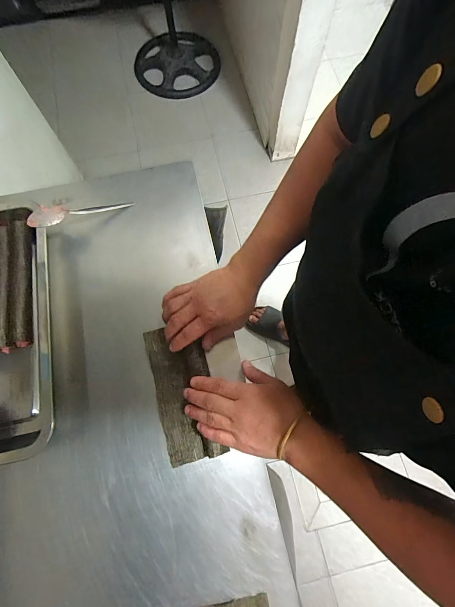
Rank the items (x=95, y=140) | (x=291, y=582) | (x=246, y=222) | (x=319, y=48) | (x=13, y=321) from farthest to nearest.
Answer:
(x=95, y=140)
(x=246, y=222)
(x=319, y=48)
(x=13, y=321)
(x=291, y=582)

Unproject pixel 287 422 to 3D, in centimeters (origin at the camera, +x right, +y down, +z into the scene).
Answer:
(7.3, 14.6, 36.8)

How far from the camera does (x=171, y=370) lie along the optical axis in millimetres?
465

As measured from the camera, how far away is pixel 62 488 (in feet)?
1.351

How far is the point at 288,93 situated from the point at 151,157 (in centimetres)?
74.0

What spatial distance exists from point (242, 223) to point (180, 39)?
119.3 centimetres

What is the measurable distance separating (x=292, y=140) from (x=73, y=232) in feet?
4.201

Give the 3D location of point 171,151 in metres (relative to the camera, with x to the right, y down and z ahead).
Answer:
(-0.295, -0.796, 1.568)

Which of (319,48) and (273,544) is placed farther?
(319,48)

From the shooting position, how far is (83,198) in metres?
0.554

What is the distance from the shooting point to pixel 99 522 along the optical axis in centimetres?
41.0

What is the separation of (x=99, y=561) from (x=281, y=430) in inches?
11.96

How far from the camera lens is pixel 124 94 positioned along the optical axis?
1.609m

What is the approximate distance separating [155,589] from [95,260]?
50.1cm

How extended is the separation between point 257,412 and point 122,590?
29.3 cm

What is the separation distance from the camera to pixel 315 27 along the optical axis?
101.3cm

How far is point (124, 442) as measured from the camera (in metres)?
0.439

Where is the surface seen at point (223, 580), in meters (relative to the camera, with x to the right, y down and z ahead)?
(-0.006, 0.362, 0.391)

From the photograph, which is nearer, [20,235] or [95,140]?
[20,235]

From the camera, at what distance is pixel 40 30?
1.565m

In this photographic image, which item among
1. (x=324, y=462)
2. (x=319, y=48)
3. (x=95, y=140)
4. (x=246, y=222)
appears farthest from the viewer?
(x=95, y=140)

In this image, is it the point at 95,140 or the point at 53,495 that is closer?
the point at 53,495

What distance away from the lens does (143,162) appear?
5.216 feet
